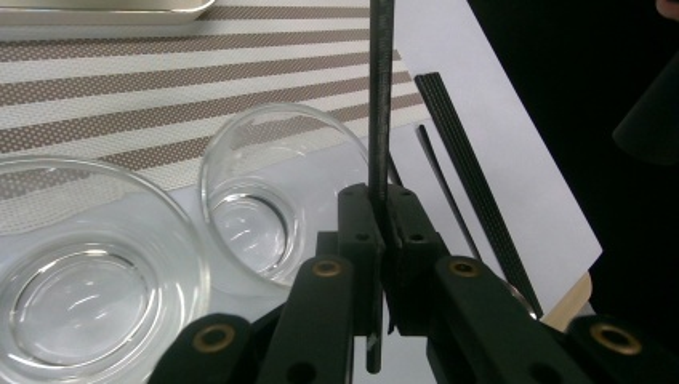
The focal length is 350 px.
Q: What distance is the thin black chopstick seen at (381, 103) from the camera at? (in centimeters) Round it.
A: 9 cm
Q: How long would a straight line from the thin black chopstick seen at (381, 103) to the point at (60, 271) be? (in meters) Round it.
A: 0.16 m
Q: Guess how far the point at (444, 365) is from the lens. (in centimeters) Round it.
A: 7 cm
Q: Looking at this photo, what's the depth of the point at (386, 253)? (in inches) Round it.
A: 4 in
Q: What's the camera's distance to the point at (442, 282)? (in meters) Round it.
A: 0.07 m
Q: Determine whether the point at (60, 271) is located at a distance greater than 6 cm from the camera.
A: Yes
